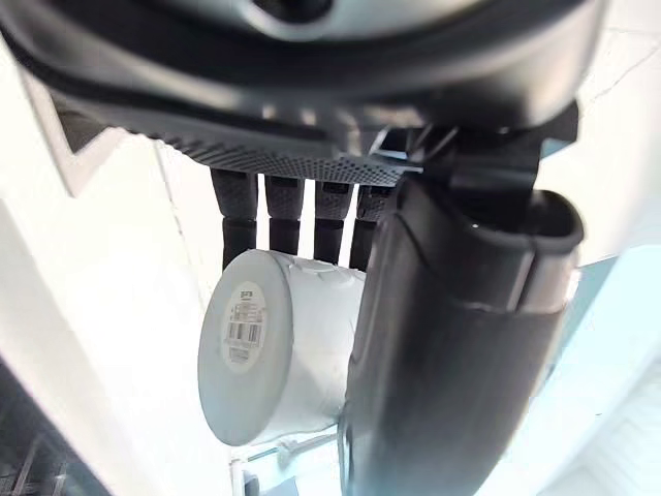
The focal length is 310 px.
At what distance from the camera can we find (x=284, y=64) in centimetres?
4.5

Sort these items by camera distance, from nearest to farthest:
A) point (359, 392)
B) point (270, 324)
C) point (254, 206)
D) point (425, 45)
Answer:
point (425, 45), point (359, 392), point (270, 324), point (254, 206)

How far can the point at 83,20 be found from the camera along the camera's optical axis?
0.041m

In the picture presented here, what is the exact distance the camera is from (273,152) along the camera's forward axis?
0.218ft

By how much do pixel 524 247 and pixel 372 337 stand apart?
0.031 metres

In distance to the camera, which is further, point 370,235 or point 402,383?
point 370,235

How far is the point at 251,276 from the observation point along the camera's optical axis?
3.92 inches

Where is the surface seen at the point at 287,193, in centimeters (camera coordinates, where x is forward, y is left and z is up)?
(12.9, 2.4, 2.7)

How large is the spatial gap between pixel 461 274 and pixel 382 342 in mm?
20

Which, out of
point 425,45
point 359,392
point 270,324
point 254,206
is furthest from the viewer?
point 254,206

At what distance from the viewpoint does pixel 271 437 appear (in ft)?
0.273

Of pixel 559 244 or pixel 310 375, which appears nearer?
pixel 559 244

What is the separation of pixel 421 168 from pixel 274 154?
3.2cm

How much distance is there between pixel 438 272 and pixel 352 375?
3.5 cm

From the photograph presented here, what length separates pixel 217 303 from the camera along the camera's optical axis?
110 millimetres

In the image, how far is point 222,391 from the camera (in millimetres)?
95

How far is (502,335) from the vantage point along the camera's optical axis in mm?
46

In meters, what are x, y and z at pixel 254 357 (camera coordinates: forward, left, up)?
(0.089, 0.026, -0.028)

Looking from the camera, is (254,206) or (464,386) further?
(254,206)

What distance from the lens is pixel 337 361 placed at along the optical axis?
3.34 inches

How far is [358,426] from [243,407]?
0.125ft

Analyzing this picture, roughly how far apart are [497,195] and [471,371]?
0.028m

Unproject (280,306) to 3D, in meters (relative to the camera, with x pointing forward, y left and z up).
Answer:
(0.086, 0.018, -0.013)
